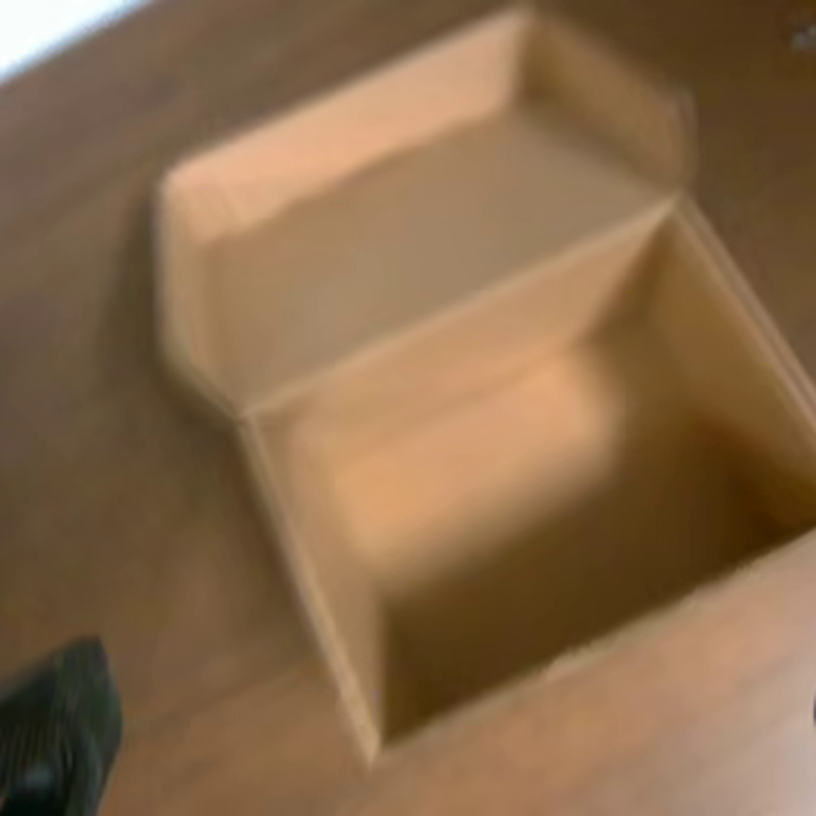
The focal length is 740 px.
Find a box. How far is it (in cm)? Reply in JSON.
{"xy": [472, 338], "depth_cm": 32.0}
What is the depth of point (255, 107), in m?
0.441
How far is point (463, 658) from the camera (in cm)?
34.4
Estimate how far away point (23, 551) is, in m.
0.381
